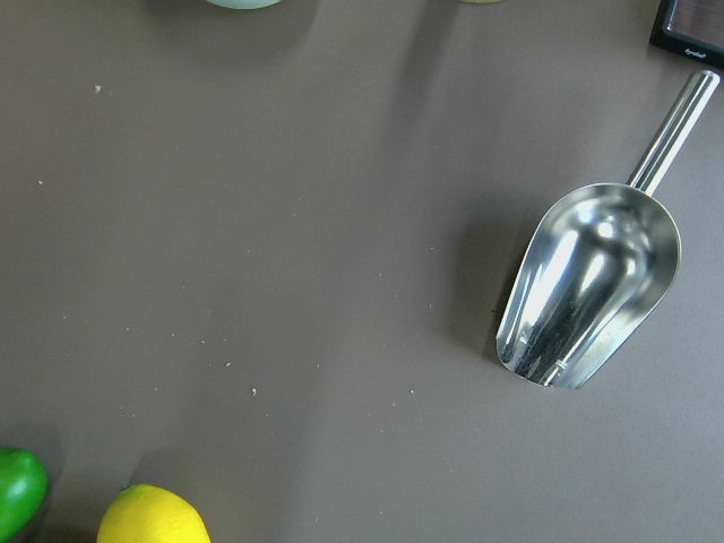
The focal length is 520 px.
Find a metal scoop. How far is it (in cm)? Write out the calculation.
Location: (600, 265)
Edge pixels: (578, 190), (673, 277)
Size in pixels = √((673 - 578)² + (277 - 190)²) = 129 px
Physical size ≈ 8.6 cm
Depth = focal length × physical size / size in pixels = 520 × 8.6 / 129 = 34.7 cm
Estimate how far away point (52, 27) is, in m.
0.40
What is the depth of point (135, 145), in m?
0.39
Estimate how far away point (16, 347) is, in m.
0.38
